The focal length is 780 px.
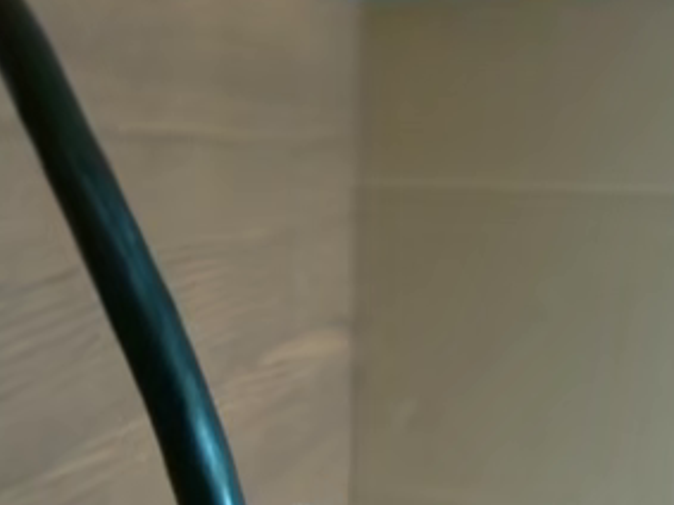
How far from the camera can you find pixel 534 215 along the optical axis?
34.43 inches

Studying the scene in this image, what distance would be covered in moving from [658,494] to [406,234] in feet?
1.314

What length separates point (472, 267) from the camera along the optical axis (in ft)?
2.973

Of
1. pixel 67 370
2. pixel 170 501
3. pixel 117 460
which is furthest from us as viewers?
pixel 170 501

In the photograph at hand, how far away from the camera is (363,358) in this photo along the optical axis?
96.9cm

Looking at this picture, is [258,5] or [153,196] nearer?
[153,196]

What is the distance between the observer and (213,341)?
2.117ft

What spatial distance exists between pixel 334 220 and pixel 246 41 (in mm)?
266

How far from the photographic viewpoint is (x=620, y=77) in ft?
2.719

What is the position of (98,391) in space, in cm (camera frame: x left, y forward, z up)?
(16.1, 50.8, -9.4)

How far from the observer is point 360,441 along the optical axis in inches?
38.67

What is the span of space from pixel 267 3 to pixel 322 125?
6.49 inches

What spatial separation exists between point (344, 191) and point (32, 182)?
1.651 feet

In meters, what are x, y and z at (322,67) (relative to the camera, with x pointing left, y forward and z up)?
(0.017, 0.834, 0.195)

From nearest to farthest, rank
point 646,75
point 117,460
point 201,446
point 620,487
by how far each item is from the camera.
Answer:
point 201,446, point 117,460, point 646,75, point 620,487

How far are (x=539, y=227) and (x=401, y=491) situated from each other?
370 millimetres

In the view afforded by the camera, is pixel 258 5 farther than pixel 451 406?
No

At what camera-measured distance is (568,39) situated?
843 millimetres

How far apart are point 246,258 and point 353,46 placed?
1.121 ft

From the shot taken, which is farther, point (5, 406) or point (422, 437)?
point (422, 437)

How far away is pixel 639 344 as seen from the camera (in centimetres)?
85.2

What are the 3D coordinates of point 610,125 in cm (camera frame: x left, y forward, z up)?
(-28.3, 83.7, 13.2)

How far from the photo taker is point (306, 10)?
0.789 metres
